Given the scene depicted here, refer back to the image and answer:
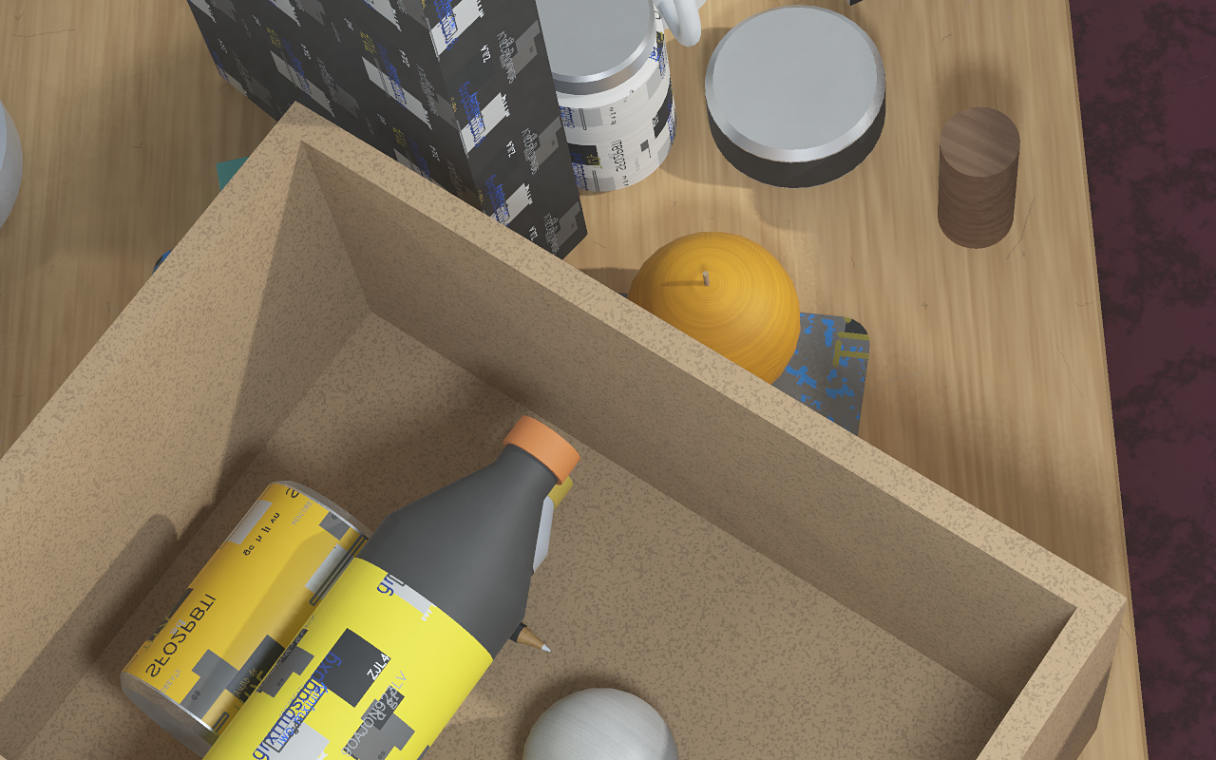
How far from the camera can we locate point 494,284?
113.4cm

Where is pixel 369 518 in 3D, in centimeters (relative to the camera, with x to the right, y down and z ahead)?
(-10.9, 6.3, 124.3)

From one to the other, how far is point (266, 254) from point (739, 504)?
23.0 cm

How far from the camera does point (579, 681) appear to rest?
3.943ft

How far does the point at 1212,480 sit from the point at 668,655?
0.92 m

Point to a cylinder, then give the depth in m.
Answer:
(978, 177), 1.209 m

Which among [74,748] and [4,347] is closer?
[74,748]

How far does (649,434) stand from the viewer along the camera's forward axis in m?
1.17

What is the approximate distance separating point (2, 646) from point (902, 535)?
1.243 feet

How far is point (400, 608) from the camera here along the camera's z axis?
3.504 ft

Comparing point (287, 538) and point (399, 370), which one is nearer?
point (287, 538)

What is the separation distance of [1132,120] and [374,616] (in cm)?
123.0

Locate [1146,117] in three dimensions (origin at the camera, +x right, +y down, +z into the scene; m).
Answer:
(0.424, -0.207, 2.149)

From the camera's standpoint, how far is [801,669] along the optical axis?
3.919 feet

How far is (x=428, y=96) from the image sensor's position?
3.666ft

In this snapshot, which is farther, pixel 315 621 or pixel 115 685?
pixel 115 685

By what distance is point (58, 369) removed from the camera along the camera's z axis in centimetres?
129.4

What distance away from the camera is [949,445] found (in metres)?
1.24
